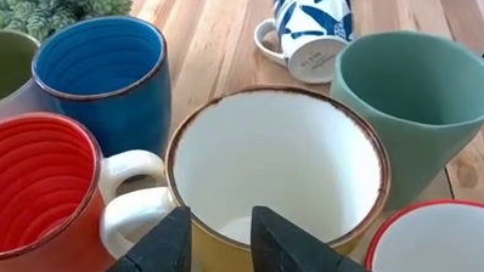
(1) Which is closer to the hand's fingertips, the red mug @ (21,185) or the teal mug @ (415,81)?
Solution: the red mug
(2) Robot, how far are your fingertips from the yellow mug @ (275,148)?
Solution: 4.1 inches
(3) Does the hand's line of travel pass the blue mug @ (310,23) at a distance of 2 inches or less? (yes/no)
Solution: no
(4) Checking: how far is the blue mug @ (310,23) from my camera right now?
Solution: 15.3 inches
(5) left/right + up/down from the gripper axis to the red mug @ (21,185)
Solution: 4.3 inches to the left; 1.6 inches down
